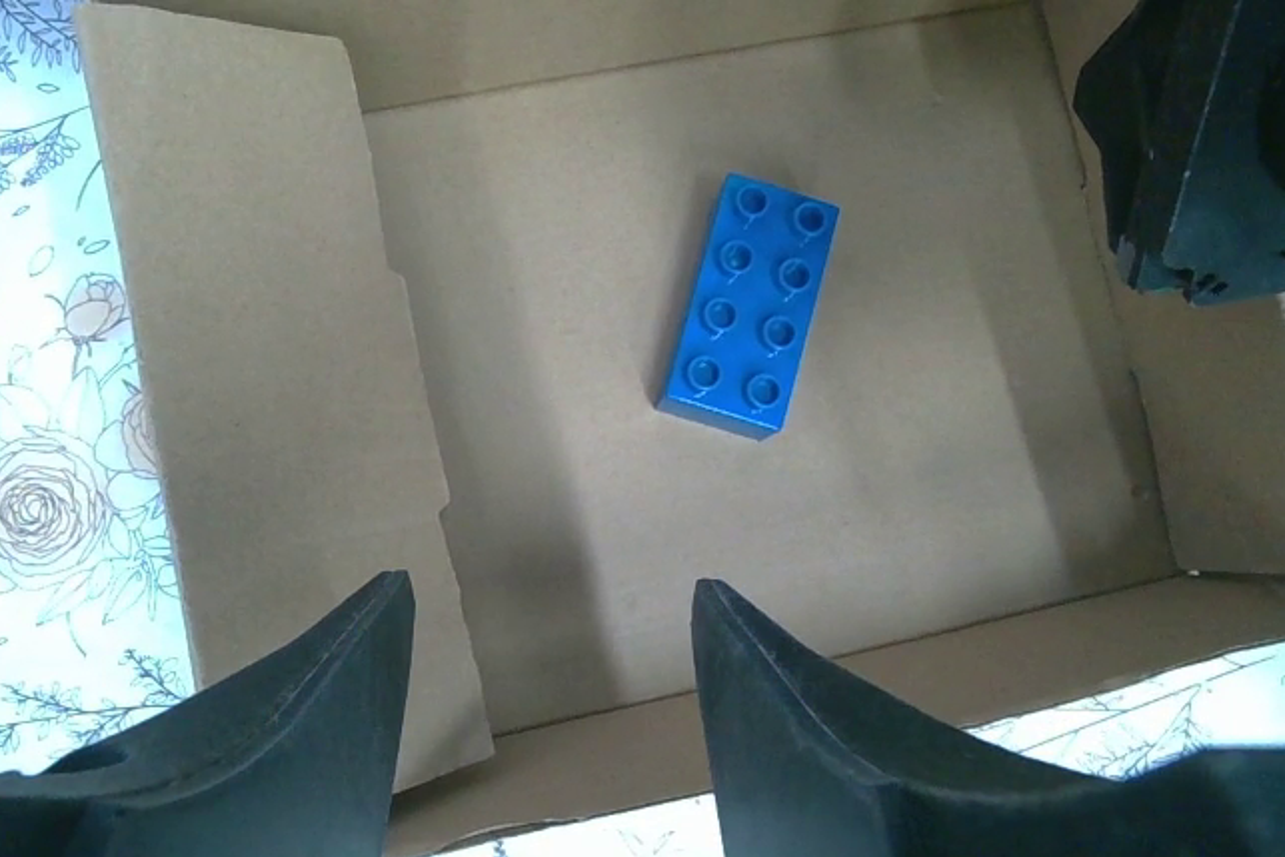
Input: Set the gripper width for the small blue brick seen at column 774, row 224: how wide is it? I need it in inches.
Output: About 1.3in
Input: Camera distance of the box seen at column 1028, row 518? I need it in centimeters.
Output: About 24.3cm
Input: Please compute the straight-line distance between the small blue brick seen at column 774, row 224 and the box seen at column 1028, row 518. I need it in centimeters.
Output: About 11.0cm
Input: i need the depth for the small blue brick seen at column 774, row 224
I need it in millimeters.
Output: About 231mm
